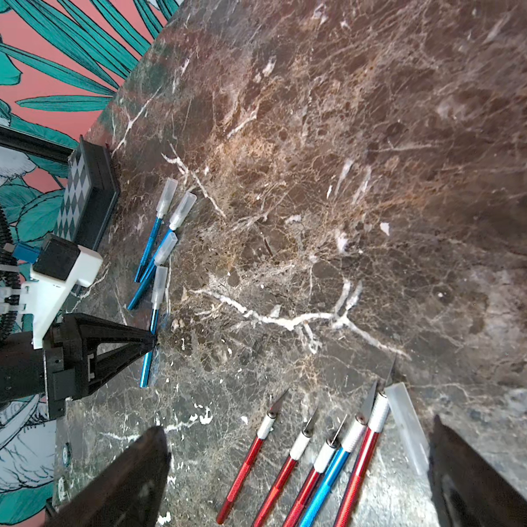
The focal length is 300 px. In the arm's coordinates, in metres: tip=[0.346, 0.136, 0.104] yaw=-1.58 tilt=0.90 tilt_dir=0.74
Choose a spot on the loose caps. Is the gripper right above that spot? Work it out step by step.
Loose caps: pixel (407, 425)
Where the gripper would land: (398, 392)
Gap right in the image: about 0.004 m
Gap up in the image: about -0.015 m
Image right, in the arm's axes = (cos(yaw), sin(yaw)) = (cos(-1.58), sin(-1.58)) = (-0.009, -1.000)
Image up, in the arm's axes = (-sin(yaw), cos(yaw)) = (1.000, -0.009)
Move = gap right * image right + gap up * image up = 0.004 * (-0.009, -1.000) + (-0.015) * (1.000, -0.009) = (-0.015, -0.004) m
Goal = tip + move = (0.346, 0.136) + (-0.015, -0.004) = (0.331, 0.132) m
Length of the move = sqrt((-0.015)^2 + (-0.004)^2) = 0.016 m
Lined up (within 0.02 m)? 0.016 < 0.02, so yes
